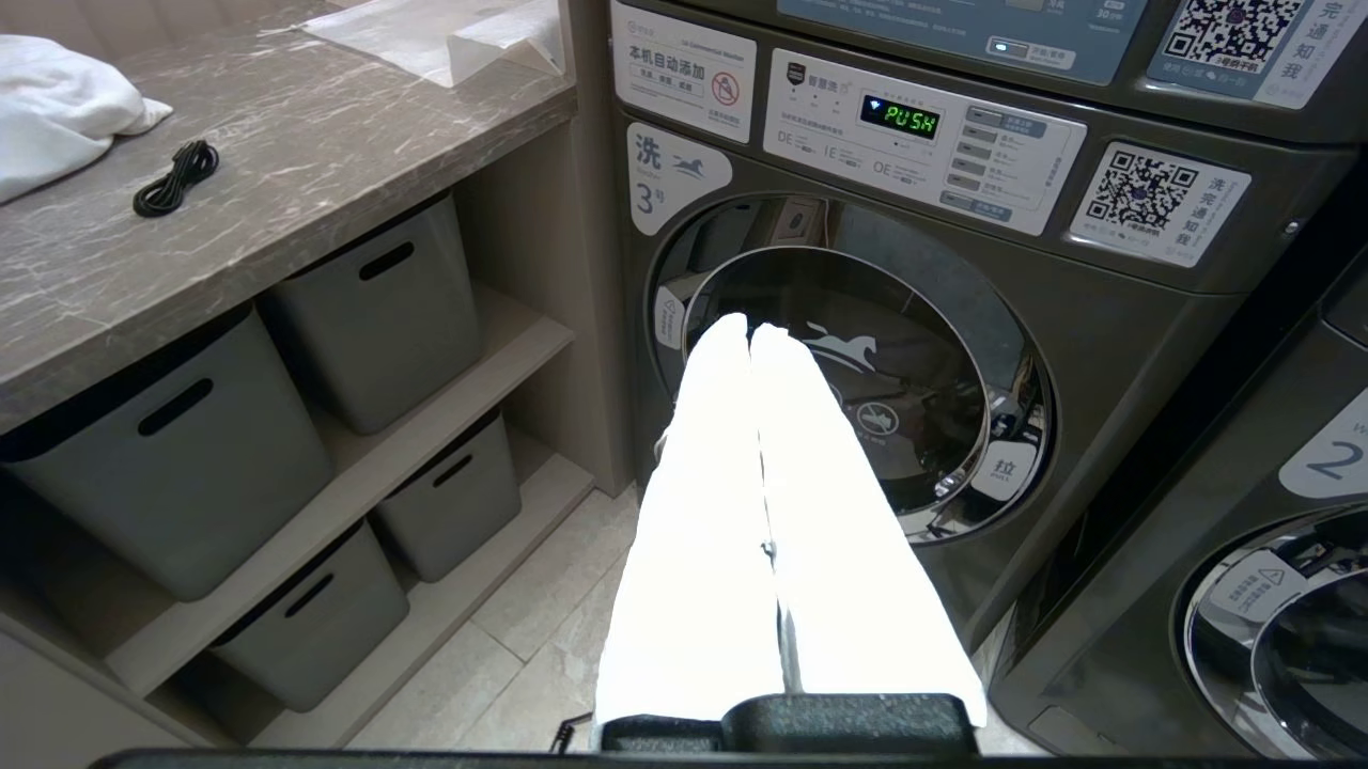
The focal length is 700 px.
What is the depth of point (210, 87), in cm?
81.4
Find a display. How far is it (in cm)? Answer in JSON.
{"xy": [885, 113], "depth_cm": 62.2}
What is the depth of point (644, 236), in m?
0.912
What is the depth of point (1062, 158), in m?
0.569
